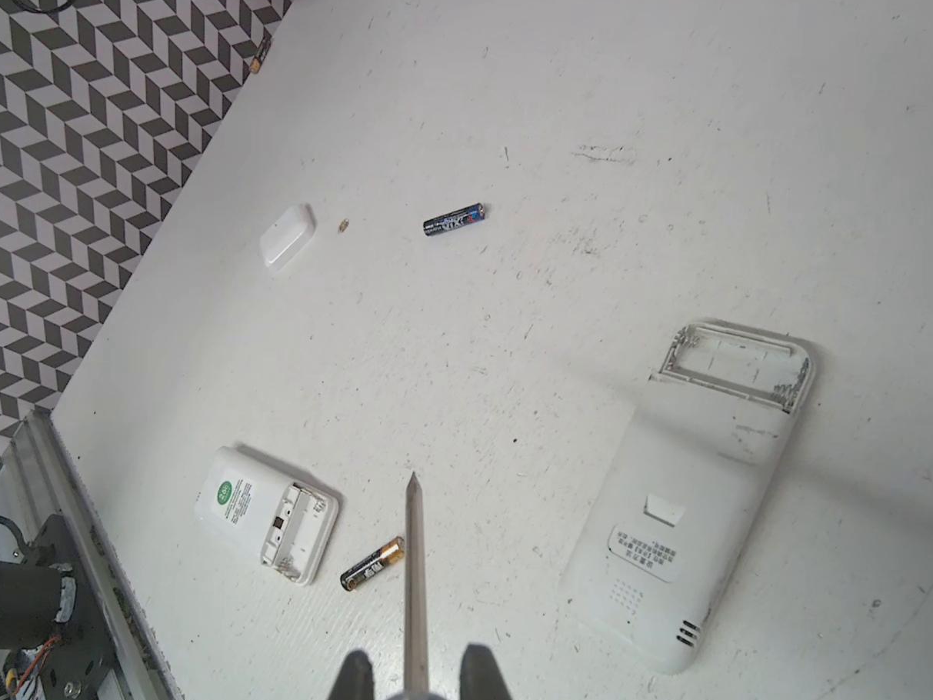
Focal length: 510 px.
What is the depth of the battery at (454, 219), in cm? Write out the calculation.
True size ≈ 4.2 cm
Edges: (423, 230), (484, 210)
Apparent size = sqrt((484 - 423)^2 + (230 - 210)^2) = 64 px
Depth = focal length * true size / apparent size = 510 * 4.2 / 64 = 33.5 cm
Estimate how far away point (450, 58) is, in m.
0.411
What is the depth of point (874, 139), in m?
0.221
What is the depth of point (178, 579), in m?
0.379
